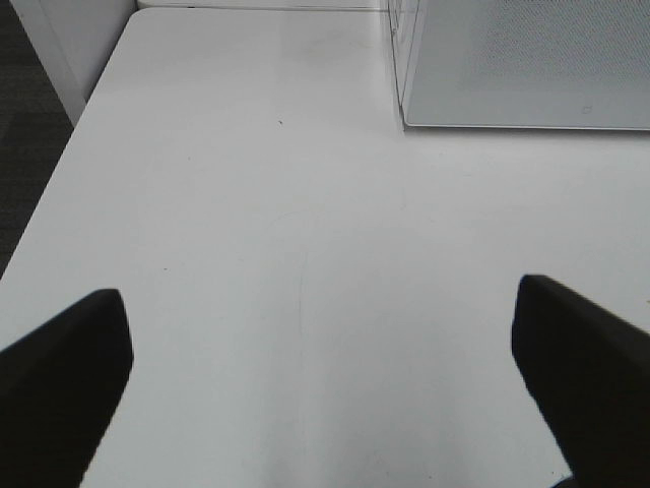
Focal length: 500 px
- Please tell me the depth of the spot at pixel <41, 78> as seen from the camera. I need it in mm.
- The depth is 1826 millimetres.
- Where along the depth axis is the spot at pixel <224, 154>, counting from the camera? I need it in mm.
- 520 millimetres, roughly.
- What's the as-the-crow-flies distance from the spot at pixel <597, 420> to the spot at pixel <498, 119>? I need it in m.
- ~0.469 metres
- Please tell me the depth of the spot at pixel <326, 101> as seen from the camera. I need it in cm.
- Depth: 57.6 centimetres.
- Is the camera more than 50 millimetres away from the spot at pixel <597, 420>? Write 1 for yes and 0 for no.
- 1
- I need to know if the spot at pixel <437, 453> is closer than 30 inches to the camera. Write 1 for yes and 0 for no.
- 1
